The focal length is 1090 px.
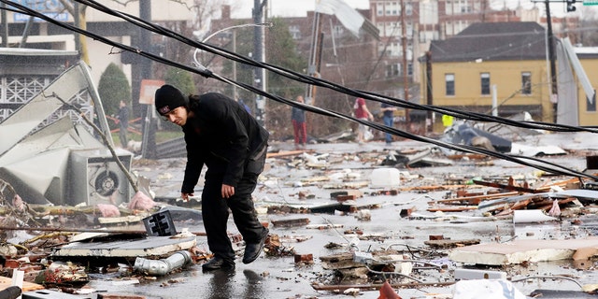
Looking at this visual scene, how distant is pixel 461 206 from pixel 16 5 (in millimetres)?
7706

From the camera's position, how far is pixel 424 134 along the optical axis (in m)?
54.3

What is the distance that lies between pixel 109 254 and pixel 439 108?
294 centimetres

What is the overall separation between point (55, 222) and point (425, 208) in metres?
4.78

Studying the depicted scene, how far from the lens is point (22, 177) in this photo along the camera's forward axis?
13.3 meters

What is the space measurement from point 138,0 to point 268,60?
7.57m

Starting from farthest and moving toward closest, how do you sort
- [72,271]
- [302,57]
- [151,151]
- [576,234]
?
1. [302,57]
2. [151,151]
3. [576,234]
4. [72,271]

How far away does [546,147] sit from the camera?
2842cm

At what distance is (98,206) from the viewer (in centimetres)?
1361

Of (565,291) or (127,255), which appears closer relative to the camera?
(565,291)

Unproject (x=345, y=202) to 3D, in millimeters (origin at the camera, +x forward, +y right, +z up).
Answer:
(15875, 676, -772)

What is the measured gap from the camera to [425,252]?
30.8ft

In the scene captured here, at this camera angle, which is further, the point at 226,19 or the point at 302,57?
the point at 302,57

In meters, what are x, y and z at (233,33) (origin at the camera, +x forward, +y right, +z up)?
(29.53, -1.79, 3.16)

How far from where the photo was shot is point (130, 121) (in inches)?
869

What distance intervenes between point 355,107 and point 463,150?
28.0m

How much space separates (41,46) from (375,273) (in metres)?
10.7

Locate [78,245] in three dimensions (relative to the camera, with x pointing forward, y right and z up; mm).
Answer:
(9336, -1899, -823)

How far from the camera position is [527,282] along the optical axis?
748cm

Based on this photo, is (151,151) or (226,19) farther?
(226,19)

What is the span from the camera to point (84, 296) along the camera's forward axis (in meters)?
7.04

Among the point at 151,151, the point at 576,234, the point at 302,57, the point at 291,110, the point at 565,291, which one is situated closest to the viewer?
the point at 565,291

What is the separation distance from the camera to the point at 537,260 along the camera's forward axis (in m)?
8.56
